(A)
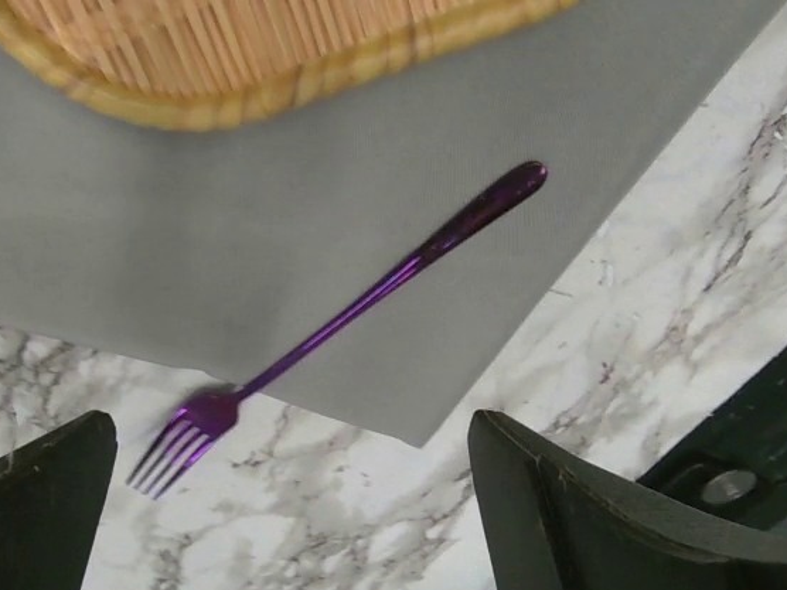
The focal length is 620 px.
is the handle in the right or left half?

Right

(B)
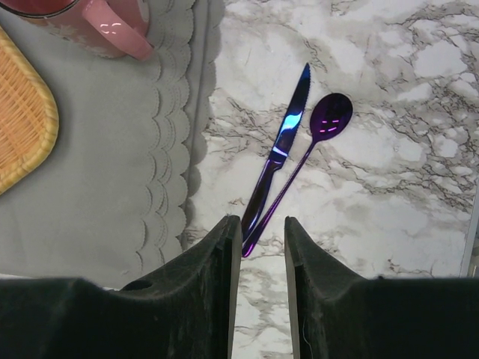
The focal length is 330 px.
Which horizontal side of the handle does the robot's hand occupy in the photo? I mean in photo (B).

Right

